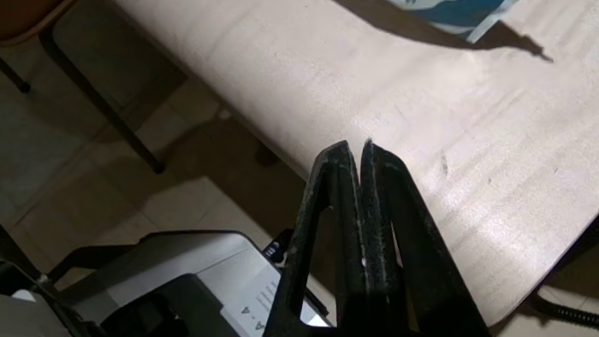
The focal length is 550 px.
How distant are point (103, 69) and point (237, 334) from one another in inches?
31.59

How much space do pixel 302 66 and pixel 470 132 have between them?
0.322 ft

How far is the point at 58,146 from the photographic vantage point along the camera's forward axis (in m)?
1.26

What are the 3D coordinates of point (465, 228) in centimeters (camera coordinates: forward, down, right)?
(26.4, 2.9, 8.0)

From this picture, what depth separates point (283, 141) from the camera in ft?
1.03

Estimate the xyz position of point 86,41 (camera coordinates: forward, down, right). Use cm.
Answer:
(135.2, -31.0, -51.8)

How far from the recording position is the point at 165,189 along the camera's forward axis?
3.849 feet

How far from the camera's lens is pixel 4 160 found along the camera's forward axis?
128.1 cm

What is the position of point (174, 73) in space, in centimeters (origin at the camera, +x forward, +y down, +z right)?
(127.1, -21.8, -28.5)

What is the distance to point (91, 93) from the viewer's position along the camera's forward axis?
0.92m

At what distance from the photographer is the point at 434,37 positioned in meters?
0.30

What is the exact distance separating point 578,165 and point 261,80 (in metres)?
0.17

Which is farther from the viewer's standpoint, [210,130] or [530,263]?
[210,130]

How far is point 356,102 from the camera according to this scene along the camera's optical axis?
0.970 feet

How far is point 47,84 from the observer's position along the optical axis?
4.364 feet

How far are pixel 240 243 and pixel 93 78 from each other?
2.309 ft

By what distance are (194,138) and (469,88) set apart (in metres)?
0.97

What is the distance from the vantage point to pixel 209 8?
33.5 cm

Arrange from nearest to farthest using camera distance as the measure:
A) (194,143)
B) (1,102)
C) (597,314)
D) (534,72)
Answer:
(534,72), (597,314), (194,143), (1,102)

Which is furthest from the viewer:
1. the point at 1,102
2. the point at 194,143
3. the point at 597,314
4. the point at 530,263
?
the point at 1,102

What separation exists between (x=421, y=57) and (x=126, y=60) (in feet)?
3.73

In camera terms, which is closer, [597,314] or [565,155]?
[565,155]

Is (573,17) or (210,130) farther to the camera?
(210,130)
